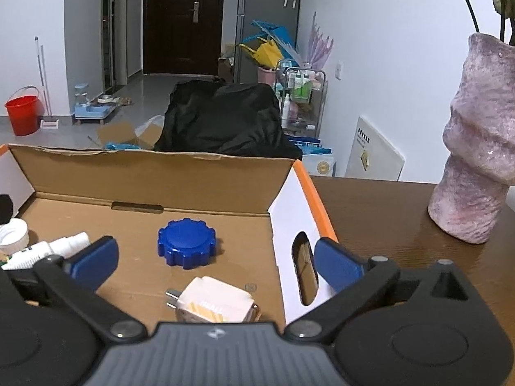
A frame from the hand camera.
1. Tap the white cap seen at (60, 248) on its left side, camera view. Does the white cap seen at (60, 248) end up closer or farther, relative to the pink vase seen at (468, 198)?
closer
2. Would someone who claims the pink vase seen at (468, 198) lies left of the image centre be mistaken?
yes
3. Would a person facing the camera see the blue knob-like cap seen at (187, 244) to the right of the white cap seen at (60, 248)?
no
